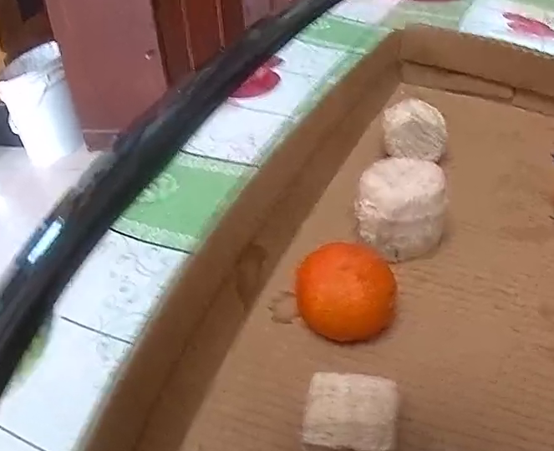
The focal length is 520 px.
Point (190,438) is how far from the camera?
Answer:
5.8 inches
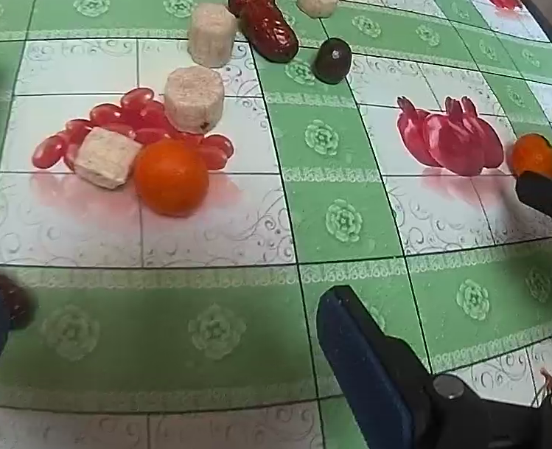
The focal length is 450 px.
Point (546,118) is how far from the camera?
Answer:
12.6 inches
